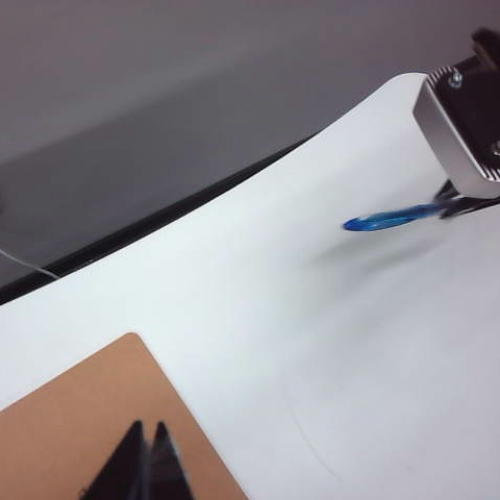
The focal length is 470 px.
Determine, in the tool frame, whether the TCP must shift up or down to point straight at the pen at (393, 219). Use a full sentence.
For pointing at the pen at (393, 219), the required vertical shift in the gripper's frame is down.
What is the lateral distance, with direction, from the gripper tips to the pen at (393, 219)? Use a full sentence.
Centering the tool tip on the pen at (393, 219) calls for a sideways translation of 14.6 centimetres right.
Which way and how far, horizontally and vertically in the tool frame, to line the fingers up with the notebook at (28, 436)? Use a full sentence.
To center the notebook at (28, 436) on the tool axis, the gripper moves 10.5 centimetres left and 19.0 centimetres down.
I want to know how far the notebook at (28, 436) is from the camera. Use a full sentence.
By my estimate, the notebook at (28, 436) is 32.6 centimetres from the camera.
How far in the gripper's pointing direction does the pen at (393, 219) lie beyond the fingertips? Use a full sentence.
The pen at (393, 219) lies ahead of the gripper tips, along the gripper axis, by 23.6 centimetres.
